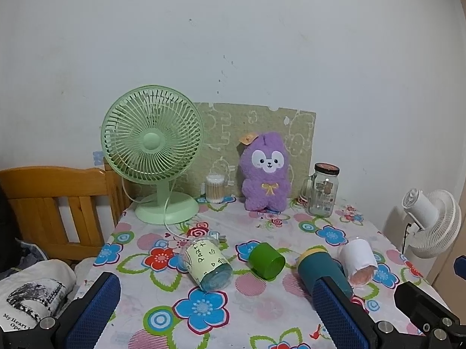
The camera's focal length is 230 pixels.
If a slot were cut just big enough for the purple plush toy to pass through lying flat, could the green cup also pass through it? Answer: yes
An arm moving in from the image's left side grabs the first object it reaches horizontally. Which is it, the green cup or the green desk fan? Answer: the green desk fan
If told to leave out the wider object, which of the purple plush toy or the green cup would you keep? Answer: the green cup
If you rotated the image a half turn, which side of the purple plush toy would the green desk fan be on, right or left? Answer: right
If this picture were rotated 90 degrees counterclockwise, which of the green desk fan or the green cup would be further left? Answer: the green desk fan
